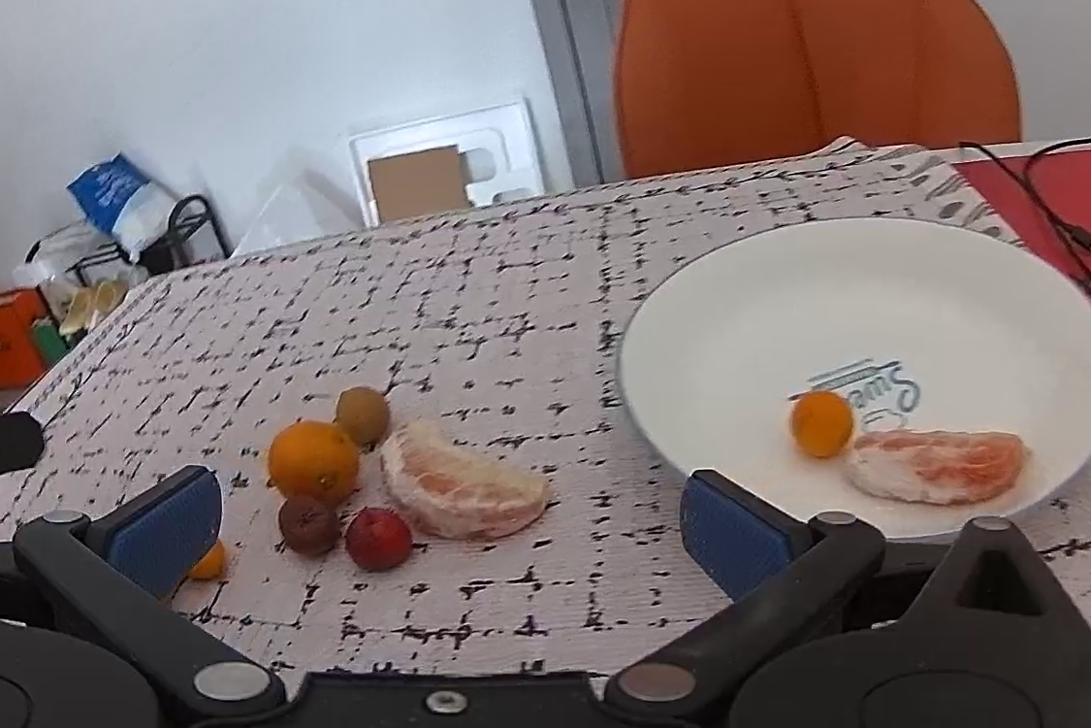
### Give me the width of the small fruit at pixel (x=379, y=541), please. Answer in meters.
roughly 0.025 meters

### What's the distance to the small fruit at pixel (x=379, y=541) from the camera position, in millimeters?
It's about 262 millimeters away.

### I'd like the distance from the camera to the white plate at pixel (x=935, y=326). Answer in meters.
0.273 meters.

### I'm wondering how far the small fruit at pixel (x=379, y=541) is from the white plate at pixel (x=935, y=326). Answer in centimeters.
I'd say 25.8 centimeters.

